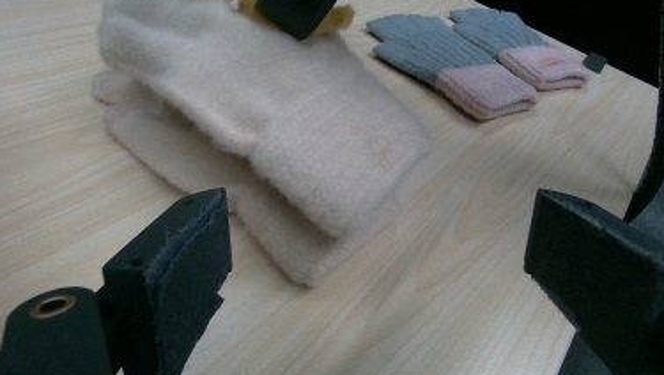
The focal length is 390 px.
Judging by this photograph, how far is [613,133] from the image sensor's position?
0.313m

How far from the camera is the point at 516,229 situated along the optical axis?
0.220 m

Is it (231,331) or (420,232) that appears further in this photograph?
(420,232)

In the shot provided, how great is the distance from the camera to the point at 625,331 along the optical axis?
0.067 metres

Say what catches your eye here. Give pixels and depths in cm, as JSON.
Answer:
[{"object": "cream glove", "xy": [271, 133], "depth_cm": 15.0}]

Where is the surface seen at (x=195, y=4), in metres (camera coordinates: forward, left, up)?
(0.165, 0.058, 0.078)

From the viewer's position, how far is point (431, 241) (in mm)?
204

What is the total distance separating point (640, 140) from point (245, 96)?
1.098 ft

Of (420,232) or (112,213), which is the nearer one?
(112,213)

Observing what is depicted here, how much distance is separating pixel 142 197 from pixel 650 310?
0.198 m

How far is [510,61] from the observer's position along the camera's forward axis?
34.6 cm

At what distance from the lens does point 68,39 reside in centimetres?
27.4

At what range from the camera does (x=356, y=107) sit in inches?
6.64

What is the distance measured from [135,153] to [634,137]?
378mm

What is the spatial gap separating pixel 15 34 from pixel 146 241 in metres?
0.290

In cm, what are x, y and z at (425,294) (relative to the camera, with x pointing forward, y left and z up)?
(18.2, -4.5, -5.1)

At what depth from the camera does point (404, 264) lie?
0.628 feet

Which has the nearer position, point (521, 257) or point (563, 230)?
point (563, 230)
